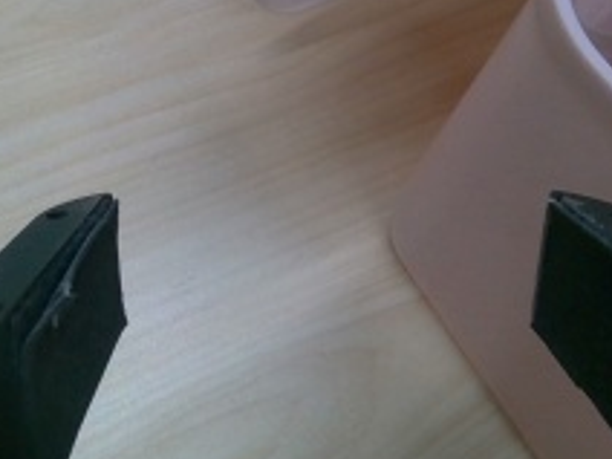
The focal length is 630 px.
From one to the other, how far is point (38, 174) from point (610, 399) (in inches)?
7.33

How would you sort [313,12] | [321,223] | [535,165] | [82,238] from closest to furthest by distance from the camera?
[82,238] < [535,165] < [321,223] < [313,12]

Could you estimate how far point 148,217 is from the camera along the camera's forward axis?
212 millimetres

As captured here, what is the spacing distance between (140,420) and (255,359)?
40 millimetres

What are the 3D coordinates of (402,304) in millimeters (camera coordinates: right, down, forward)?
(32, 25, 217)

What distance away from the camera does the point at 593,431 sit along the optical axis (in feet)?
0.556

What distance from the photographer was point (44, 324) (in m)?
0.071

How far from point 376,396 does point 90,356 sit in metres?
0.136

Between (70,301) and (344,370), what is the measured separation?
0.458 ft

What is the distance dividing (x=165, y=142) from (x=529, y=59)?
138mm

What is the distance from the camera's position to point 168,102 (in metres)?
0.228

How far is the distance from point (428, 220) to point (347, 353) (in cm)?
5.2

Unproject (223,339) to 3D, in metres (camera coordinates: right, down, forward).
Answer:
(-0.027, 0.035, 0.203)

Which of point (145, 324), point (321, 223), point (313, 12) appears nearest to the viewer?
point (145, 324)

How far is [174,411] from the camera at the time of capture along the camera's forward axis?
0.194 meters

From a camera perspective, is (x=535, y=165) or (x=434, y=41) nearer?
(x=535, y=165)

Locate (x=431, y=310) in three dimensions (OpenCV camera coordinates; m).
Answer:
(0.042, 0.027, 0.218)

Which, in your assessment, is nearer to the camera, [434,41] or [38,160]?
[38,160]

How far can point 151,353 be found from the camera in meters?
0.198

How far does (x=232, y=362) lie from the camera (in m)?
0.201

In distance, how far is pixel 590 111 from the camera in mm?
112

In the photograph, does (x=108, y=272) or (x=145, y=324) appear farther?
(x=145, y=324)

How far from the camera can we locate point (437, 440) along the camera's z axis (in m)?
0.204
